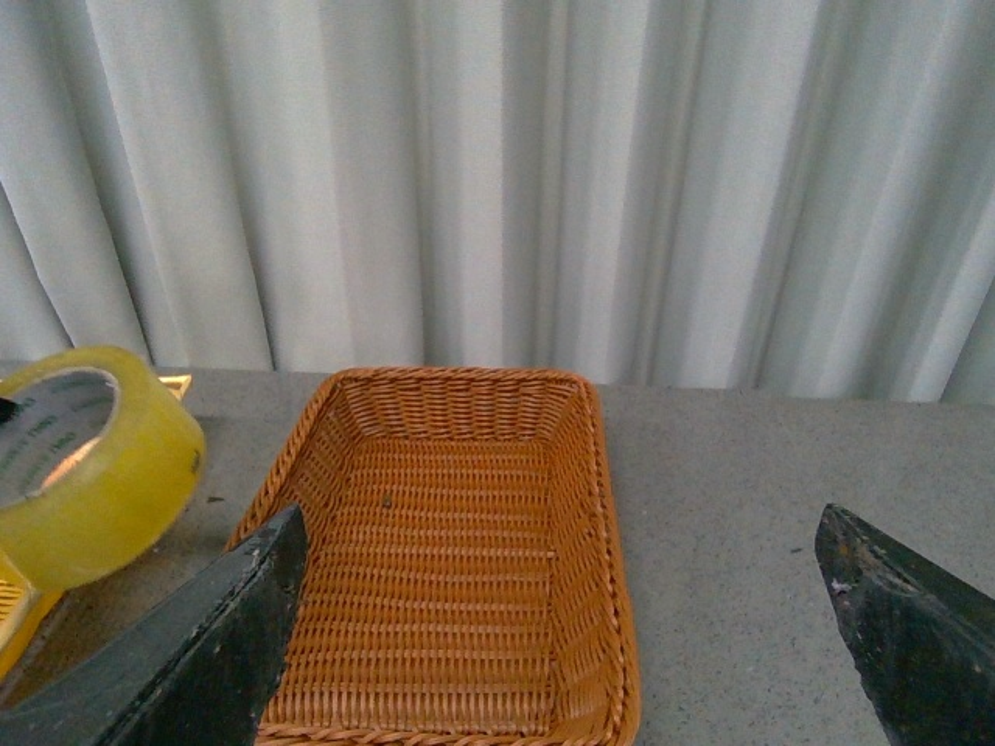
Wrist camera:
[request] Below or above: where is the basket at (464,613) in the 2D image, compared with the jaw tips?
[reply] below
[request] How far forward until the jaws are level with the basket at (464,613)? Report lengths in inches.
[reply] around 7.8 inches
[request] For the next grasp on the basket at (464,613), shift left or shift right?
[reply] left
